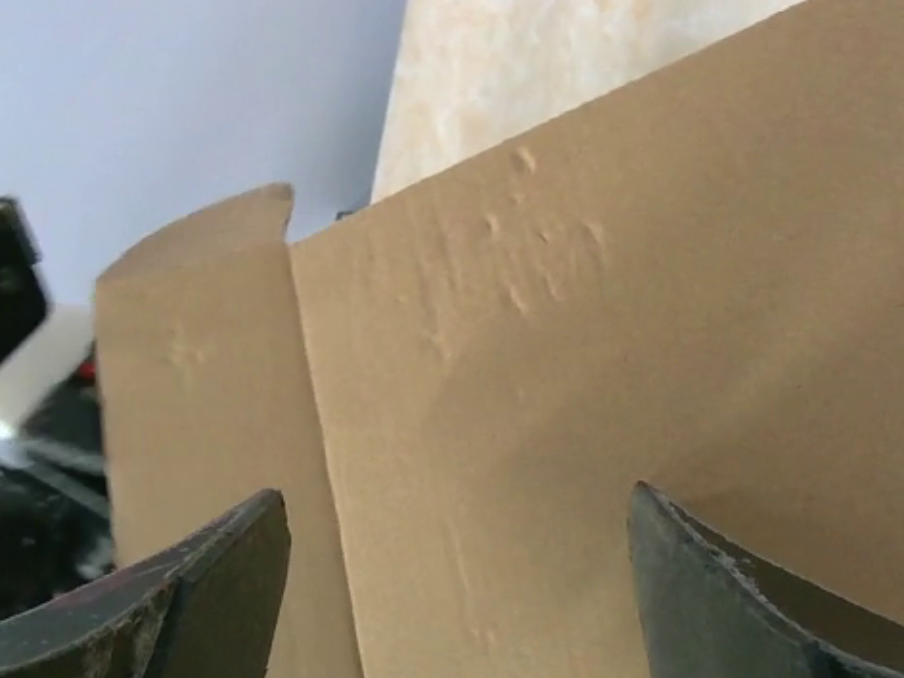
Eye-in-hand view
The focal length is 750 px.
Q: Is the robot's tool lined up with the plain brown cardboard box at pixel [774, 284], allowing 3 cm of error?
A: No B: Yes
A: A: No
Q: Distance of the plain brown cardboard box at pixel [774, 284] from the lens?
A: 32.4 cm B: 15.9 cm
A: B: 15.9 cm
